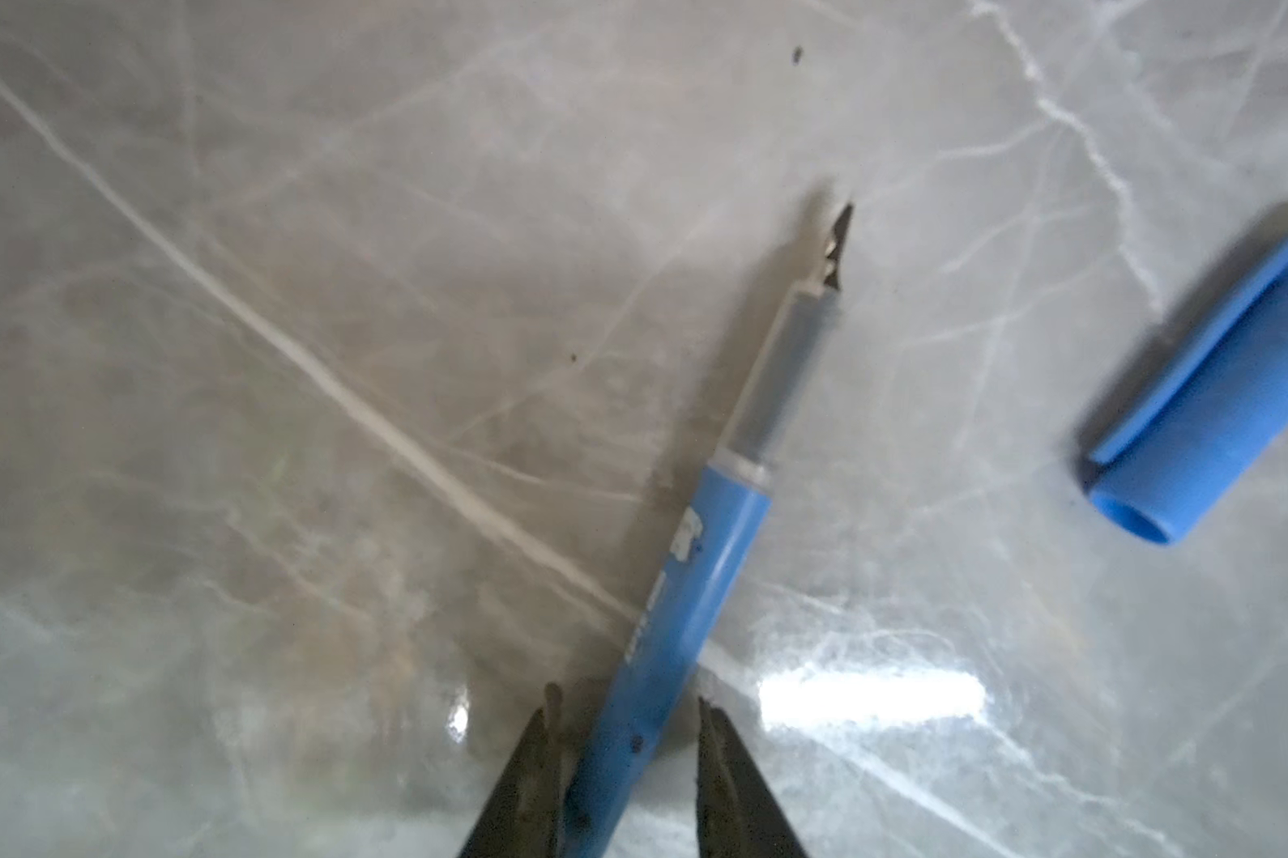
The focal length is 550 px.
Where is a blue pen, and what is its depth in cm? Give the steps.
Location: (730, 503)
Endpoints: (670, 548), (735, 577)
Size in pixels = √((735 - 670)² + (577 - 548)²) = 71 px
Physical size ≈ 1.2 cm
Distance from the camera = focal length × physical size / size in pixels = 550 × 1.2 / 71 = 9.3 cm
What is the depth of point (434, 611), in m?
0.097
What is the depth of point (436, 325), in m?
0.091
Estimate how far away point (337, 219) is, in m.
0.089
